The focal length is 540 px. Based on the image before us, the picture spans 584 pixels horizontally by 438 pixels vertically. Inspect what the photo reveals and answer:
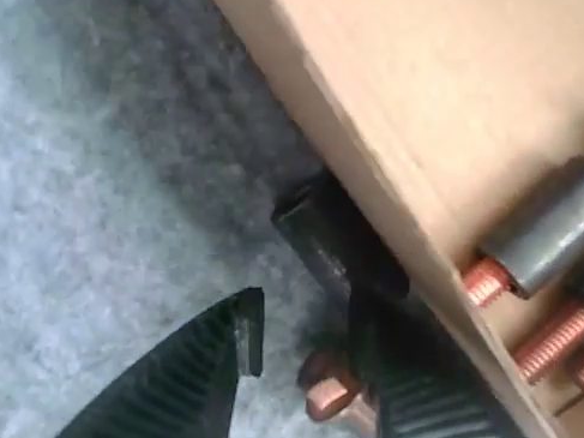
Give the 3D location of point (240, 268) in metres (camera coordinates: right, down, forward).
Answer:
(-0.013, 0.013, 0.141)

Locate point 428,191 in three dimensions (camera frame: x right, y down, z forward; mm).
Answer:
(34, -7, 135)

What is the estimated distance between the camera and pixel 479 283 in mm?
127

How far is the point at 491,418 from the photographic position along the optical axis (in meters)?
0.087

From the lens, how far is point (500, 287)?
12.6cm

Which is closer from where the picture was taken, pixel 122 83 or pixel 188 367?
pixel 188 367

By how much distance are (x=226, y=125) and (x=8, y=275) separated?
6.2 cm

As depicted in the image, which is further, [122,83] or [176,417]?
[122,83]

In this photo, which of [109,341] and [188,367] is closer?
[188,367]

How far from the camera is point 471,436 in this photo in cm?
8.3

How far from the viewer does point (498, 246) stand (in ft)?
0.415

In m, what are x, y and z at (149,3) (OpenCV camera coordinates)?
(-0.034, -0.051, 0.127)

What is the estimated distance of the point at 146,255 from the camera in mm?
137

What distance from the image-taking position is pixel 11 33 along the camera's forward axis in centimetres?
12.5

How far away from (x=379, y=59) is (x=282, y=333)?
74mm

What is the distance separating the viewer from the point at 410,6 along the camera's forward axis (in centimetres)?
13.0

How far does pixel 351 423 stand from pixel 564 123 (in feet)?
0.311

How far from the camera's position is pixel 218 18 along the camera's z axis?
13.0 centimetres

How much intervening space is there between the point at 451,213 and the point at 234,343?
2.49 inches

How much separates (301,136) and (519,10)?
0.065 m

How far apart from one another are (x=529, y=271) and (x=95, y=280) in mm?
103
